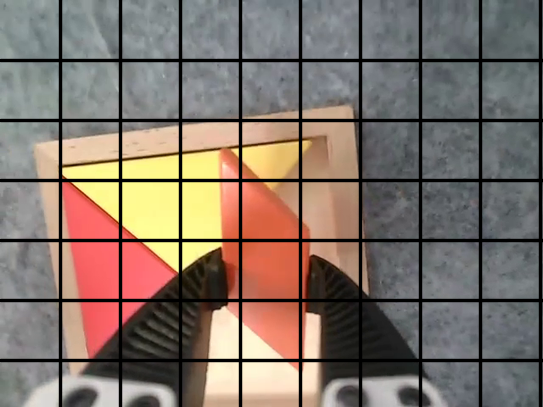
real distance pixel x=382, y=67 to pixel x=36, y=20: 0.14 metres
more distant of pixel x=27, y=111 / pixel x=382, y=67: pixel x=27, y=111
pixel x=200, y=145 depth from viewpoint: 0.15 metres
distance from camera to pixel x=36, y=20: 0.16 metres
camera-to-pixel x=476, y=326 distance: 0.14 metres
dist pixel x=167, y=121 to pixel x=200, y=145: 0.02 metres
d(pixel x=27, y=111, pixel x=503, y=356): 0.21 metres
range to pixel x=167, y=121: 0.15 metres
